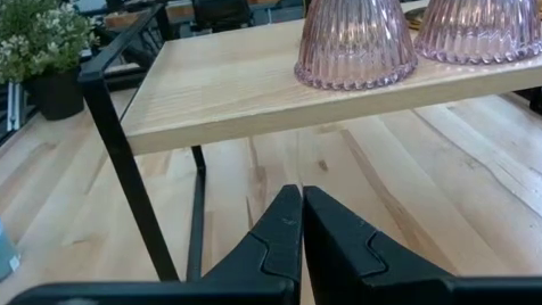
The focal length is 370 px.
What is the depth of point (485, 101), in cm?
47.2
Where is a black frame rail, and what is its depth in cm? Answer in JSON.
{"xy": [90, 80], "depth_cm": 16.3}
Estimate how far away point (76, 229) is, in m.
0.355
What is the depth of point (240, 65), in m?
0.250
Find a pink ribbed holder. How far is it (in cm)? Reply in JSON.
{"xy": [356, 47], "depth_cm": 18.5}
